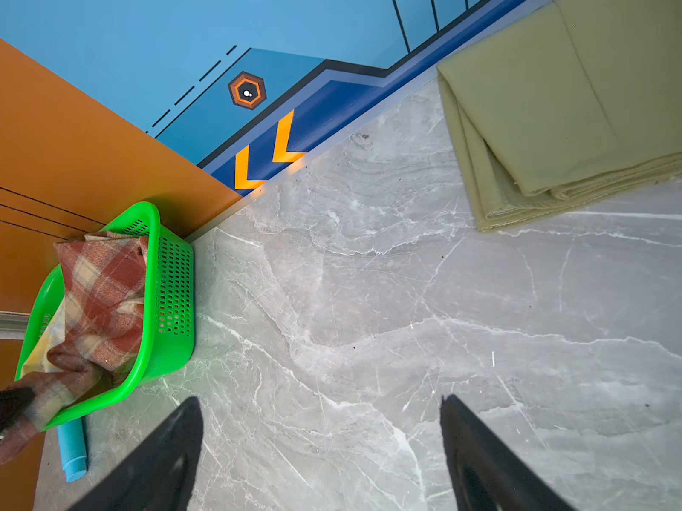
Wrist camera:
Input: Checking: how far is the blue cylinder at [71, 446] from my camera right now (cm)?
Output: 46 cm
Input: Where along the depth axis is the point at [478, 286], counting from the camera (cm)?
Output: 27 cm
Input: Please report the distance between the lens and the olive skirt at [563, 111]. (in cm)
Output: 26 cm
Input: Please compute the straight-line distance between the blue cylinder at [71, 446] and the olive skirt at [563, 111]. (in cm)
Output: 79 cm
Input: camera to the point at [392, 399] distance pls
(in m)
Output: 0.28 m
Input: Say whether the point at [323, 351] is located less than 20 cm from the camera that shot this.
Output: no
